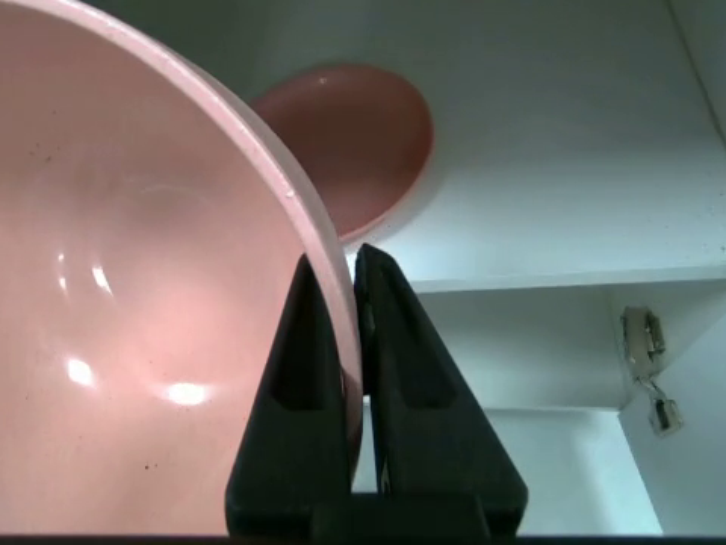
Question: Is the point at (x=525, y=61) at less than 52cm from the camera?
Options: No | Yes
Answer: Yes

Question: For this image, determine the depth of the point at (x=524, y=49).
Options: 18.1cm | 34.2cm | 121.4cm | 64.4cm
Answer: 34.2cm

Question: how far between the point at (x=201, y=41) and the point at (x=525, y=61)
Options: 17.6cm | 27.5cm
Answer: 27.5cm

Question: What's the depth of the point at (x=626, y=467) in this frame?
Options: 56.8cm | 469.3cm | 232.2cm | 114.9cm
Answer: 56.8cm

